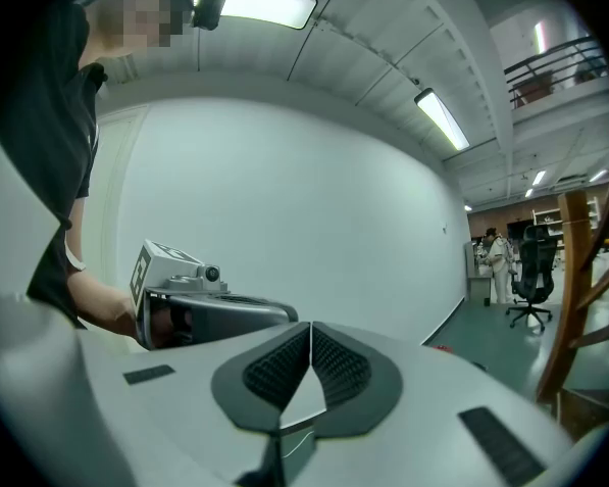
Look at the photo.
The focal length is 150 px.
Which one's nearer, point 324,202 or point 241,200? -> Point 241,200
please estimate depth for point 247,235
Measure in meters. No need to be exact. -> 0.72 metres
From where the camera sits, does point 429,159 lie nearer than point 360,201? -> Nope
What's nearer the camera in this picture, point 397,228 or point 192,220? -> Point 192,220
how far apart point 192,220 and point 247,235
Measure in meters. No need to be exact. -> 0.27 metres
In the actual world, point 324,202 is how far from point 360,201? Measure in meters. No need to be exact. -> 0.31 metres
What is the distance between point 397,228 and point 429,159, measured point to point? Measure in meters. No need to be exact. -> 1.72 metres
